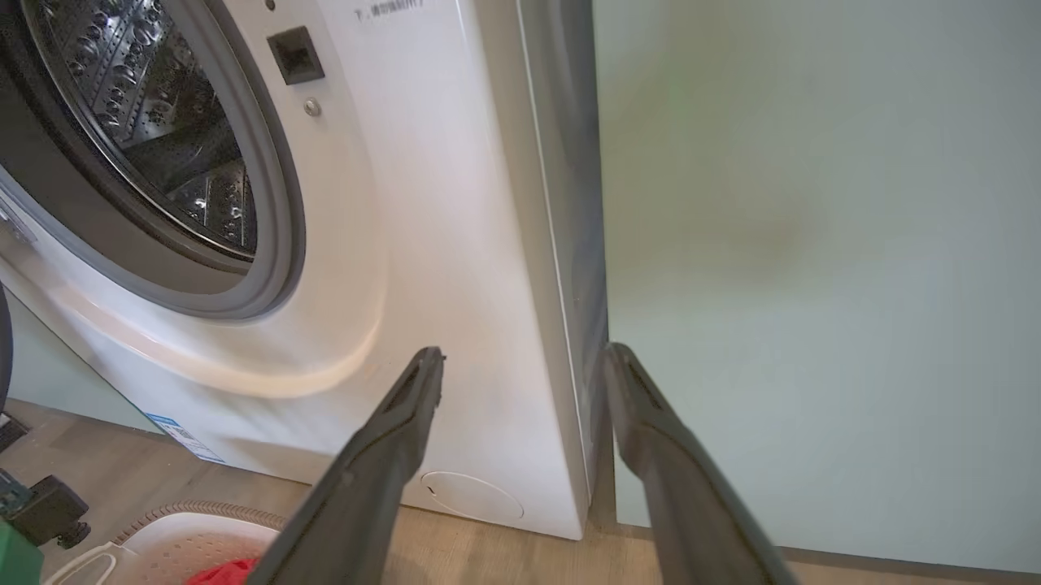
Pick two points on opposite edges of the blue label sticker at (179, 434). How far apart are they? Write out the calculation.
True size ≈ 12.3 cm
Edge pixels: (151, 413), (220, 464)
Apparent size = √((220 - 151)² + (464 - 413)²) = 86 px
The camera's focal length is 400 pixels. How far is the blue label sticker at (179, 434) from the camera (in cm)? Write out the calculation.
Distance = focal length × true size / apparent size = 400 × 12.3 / 86 = 57.2 cm
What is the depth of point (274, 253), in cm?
27.7
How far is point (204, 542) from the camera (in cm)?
40.6
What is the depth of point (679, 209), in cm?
17.4
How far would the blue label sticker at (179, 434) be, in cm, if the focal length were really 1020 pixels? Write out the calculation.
Distance = focal length × true size / apparent size = 1020 × 12.3 / 86 = 145.9 cm
